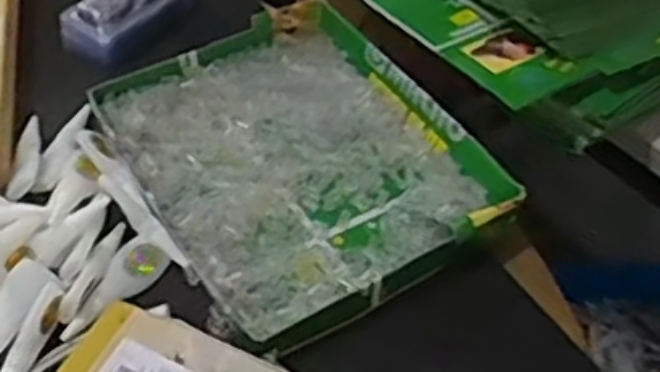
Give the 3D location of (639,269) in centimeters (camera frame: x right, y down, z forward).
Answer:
(48.8, 13.2, 149.6)

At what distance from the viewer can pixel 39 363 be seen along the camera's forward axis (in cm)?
56.1

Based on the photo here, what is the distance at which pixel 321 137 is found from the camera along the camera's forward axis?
700 mm

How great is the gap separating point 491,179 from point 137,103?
0.876 feet

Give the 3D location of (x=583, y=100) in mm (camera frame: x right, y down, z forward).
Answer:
(175, -59, 654)

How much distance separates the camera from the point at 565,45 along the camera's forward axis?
25.40 inches

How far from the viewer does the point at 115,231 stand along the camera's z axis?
2.057 feet

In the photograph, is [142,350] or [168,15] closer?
[142,350]

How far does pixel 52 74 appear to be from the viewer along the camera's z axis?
0.751 m

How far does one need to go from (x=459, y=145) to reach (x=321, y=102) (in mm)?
116

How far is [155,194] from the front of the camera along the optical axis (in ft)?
2.140

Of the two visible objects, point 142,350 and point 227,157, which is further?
point 227,157

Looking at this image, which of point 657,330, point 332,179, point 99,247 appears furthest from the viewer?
point 657,330

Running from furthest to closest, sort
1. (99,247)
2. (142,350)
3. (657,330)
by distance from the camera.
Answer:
1. (657,330)
2. (99,247)
3. (142,350)

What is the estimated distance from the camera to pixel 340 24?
755 mm

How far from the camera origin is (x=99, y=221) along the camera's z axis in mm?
622

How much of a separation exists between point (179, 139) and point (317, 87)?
11.7 cm

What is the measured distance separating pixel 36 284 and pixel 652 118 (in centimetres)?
45.0

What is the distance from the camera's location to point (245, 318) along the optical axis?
581 mm

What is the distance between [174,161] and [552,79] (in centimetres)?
27.2

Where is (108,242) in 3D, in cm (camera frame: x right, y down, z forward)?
(-14.7, 3.7, 62.0)

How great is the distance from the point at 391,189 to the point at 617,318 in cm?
91.8
